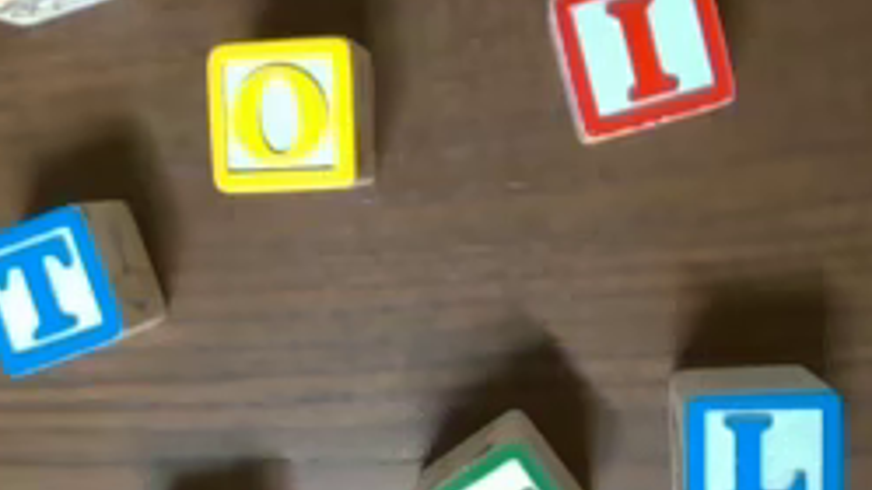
Q: From the camera's view, does the red-faced cube at [635, 26] sit to the right or to the left of the yellow cube at [292, 138]?
A: right
Q: vertically in the picture, does the yellow cube at [292, 138] go down or up to reach the red-faced cube at [635, 26]?
A: up
Q: Is the yellow cube at [292, 138] too wide to grasp if the fingers open to 1.3 cm?
A: yep
